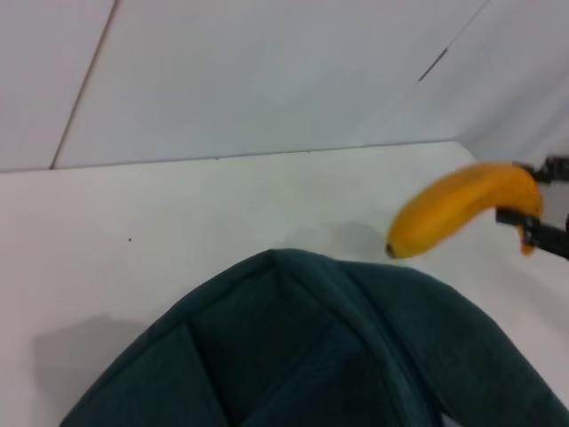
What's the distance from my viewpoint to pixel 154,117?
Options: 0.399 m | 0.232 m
0.399 m
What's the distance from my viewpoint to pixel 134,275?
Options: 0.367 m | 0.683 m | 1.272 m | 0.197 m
0.367 m
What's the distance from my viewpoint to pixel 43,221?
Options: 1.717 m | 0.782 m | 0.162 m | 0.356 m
0.356 m
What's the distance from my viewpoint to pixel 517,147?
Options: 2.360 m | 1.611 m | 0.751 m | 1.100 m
1.100 m
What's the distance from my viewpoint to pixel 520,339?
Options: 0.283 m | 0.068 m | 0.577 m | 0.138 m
0.577 m
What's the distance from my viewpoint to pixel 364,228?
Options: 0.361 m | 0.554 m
0.554 m
